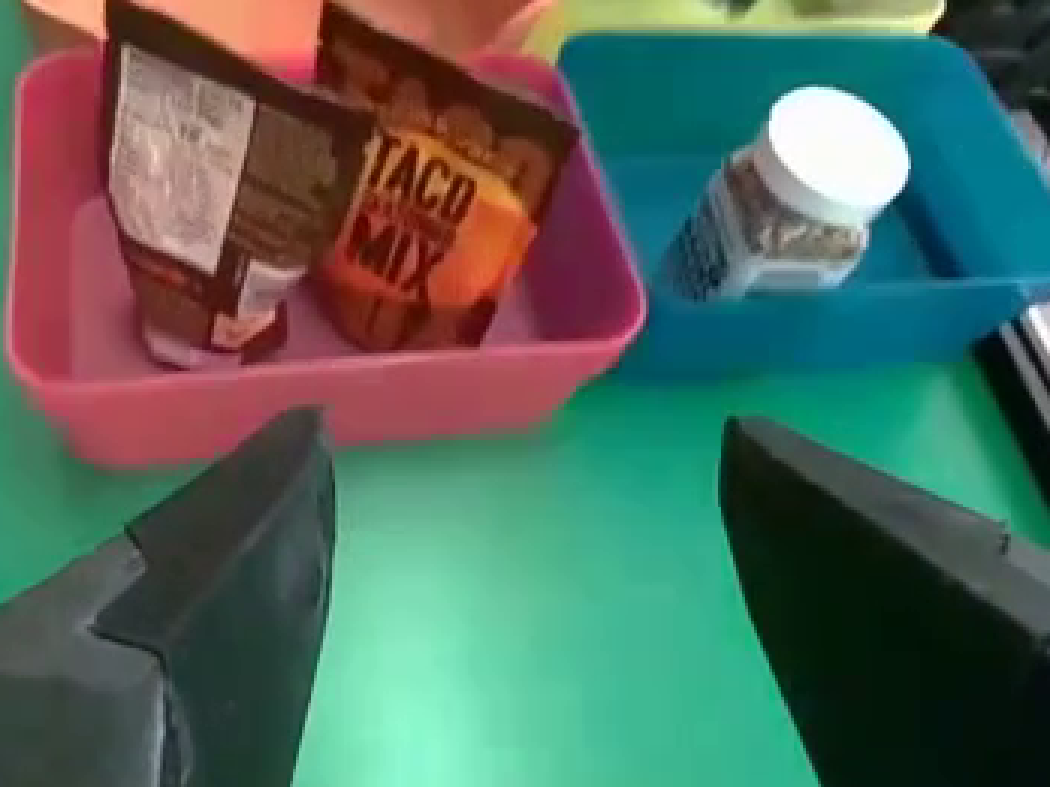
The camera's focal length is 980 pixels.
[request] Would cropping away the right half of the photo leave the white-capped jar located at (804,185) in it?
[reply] No.
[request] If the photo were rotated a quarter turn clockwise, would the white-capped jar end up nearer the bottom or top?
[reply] Bottom.
